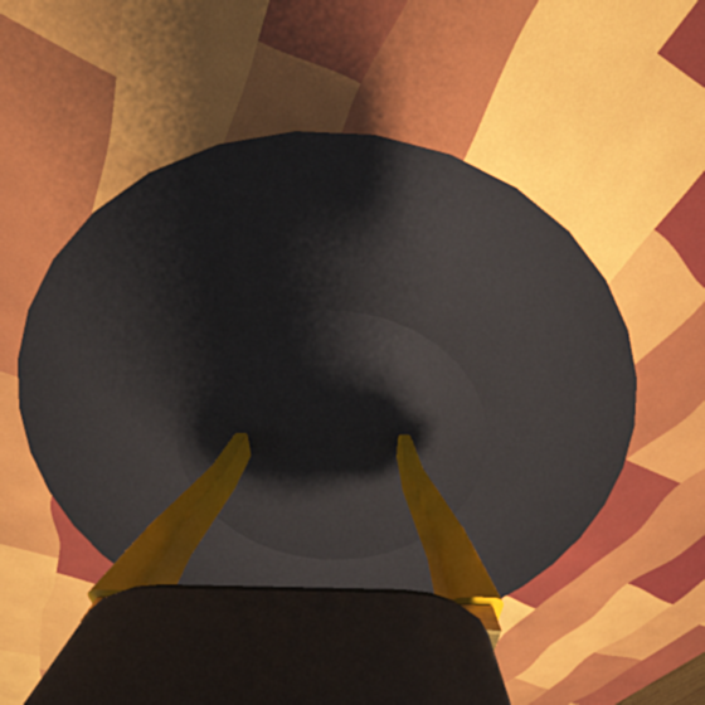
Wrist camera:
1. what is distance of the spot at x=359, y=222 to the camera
About 9.7cm from the camera.
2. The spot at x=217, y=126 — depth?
The camera is 9.8cm from the spot at x=217, y=126.
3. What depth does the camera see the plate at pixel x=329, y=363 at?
About 12.6cm.
